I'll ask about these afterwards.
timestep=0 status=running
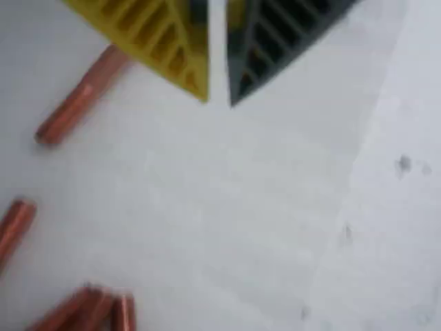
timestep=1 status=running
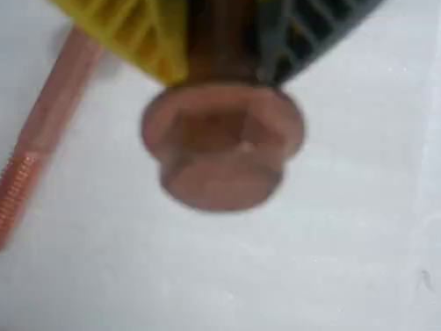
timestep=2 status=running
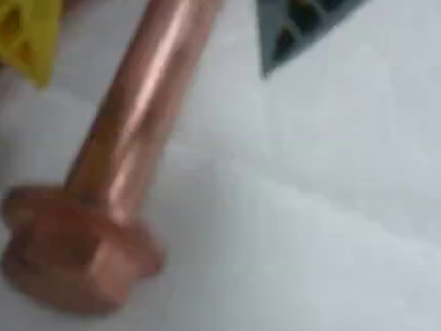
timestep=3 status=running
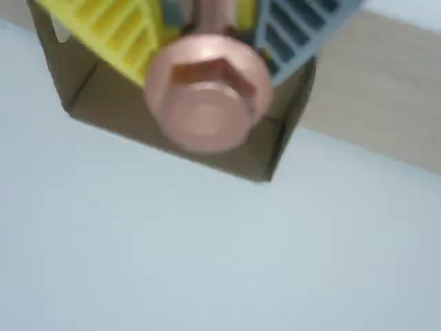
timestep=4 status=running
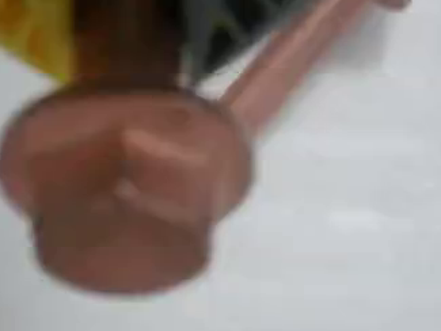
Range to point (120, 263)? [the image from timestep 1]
0.234 m.
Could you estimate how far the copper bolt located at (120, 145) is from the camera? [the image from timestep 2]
0.121 m.
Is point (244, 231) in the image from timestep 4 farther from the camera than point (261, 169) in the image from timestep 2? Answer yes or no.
Yes.
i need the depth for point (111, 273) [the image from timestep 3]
0.314 m.
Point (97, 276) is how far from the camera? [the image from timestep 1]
0.236 m.
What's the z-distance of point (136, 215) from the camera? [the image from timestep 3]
0.319 m.
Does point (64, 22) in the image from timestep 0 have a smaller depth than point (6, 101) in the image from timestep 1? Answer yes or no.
Yes.
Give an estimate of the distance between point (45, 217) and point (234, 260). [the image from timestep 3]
0.197 m.
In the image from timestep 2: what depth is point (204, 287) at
0.148 m.
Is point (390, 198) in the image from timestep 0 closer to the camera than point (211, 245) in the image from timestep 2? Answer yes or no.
No.
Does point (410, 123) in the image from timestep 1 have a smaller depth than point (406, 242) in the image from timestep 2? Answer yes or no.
No.
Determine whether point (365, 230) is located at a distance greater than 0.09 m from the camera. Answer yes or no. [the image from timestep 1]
Yes.
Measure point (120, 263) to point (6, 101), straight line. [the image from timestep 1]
0.117 m.
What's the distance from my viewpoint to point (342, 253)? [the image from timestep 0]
0.244 m.
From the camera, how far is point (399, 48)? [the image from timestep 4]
0.243 m.
